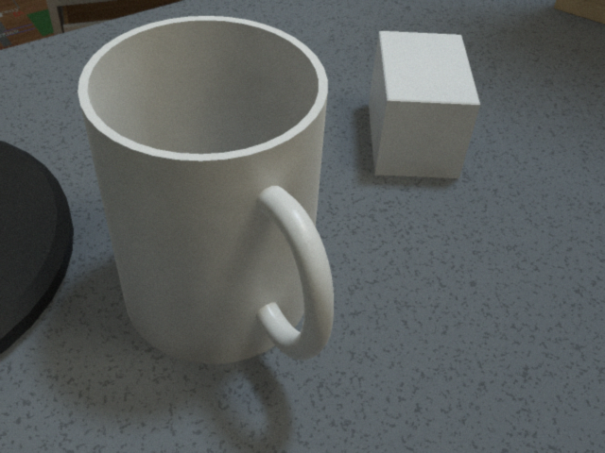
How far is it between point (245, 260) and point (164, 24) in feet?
0.307

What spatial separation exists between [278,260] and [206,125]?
77 mm

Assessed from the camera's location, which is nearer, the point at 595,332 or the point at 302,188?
the point at 302,188

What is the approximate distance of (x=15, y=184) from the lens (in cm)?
32.9

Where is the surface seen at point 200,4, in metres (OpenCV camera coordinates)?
(-0.071, -0.156, 0.487)

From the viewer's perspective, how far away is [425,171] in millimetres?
370

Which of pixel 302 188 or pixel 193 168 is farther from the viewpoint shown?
pixel 302 188

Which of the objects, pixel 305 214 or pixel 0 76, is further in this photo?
pixel 0 76

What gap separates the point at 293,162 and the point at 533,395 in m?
0.145

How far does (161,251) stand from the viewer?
0.788 ft

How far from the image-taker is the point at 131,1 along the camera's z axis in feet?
5.731

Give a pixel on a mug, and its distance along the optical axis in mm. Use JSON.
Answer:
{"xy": [216, 205], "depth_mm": 222}

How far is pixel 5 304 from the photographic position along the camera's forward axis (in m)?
0.281

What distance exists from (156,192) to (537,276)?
19.5cm

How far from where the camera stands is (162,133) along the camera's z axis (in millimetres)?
291

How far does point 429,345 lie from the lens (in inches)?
11.77

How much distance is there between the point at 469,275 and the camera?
1.075 feet

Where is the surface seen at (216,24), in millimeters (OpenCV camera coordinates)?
(-32, -77, 263)
